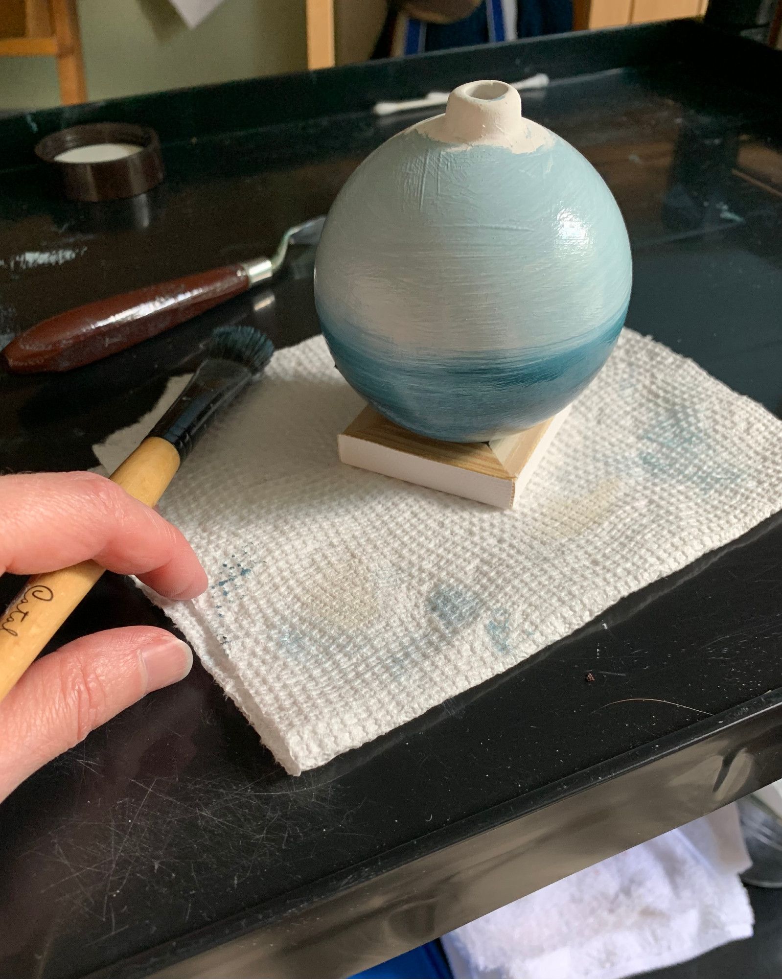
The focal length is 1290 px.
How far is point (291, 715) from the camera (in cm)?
33.5
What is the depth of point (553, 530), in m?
0.384
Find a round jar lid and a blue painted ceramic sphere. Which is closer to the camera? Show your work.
Round jar lid: at (103, 159), depth ≈ 58.6 cm
Blue painted ceramic sphere: at (473, 272), depth ≈ 34.3 cm
Comparison: 34.3 < 58.6
Closer to the camera: blue painted ceramic sphere
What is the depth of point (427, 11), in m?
0.767
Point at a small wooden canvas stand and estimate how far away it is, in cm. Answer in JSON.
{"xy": [449, 457], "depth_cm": 39.3}
